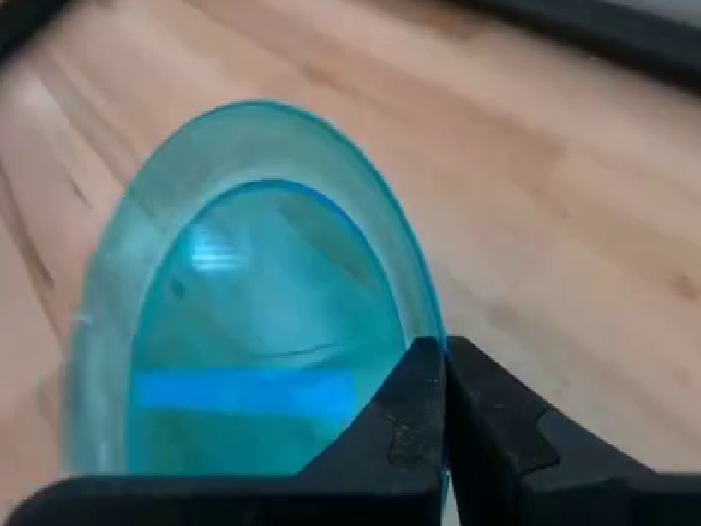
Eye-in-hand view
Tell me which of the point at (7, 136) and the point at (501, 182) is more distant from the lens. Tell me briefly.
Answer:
The point at (7, 136) is the farther one.
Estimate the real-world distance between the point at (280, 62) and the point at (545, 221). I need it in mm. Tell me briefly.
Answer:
I get 187 millimeters.
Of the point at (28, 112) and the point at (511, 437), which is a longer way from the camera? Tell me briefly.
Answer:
The point at (28, 112), it's more distant.
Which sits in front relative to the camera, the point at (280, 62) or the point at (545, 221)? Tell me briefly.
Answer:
Going with the point at (545, 221).
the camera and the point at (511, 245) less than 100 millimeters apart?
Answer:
no
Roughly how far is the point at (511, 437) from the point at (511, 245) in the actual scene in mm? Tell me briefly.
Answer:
The distance is about 143 millimeters.
